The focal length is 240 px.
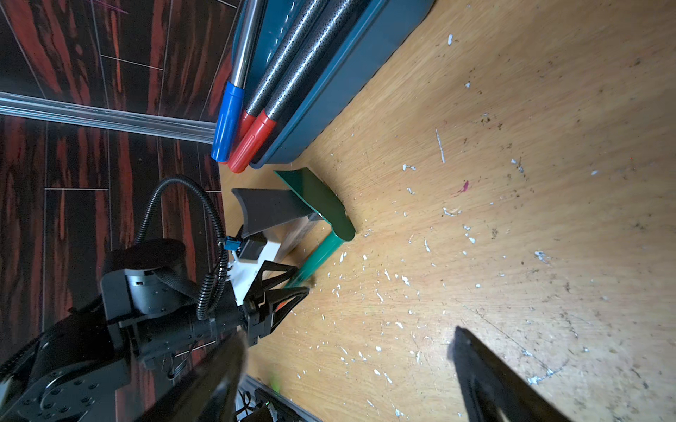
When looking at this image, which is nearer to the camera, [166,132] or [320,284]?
[320,284]

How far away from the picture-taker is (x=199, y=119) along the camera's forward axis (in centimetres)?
81.4

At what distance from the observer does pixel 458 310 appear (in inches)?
8.40

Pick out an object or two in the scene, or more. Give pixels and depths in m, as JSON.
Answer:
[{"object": "dark blade", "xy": [270, 211], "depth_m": 0.287}]

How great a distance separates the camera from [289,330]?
1.495 ft

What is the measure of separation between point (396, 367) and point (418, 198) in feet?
0.588

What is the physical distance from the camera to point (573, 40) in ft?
0.503

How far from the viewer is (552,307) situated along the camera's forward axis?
165 millimetres

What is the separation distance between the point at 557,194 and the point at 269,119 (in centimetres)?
31.5

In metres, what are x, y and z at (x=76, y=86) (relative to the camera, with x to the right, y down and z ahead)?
(-0.663, -0.284, 0.589)

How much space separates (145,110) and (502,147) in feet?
3.052

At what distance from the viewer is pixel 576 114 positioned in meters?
0.153

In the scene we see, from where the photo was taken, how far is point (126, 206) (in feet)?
2.263

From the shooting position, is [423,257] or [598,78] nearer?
[598,78]

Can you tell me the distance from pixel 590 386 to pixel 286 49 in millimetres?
406

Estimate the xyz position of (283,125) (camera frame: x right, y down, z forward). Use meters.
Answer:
(-0.084, -0.111, 0.338)

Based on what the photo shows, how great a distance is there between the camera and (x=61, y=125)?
0.650m

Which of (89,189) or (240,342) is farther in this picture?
(89,189)
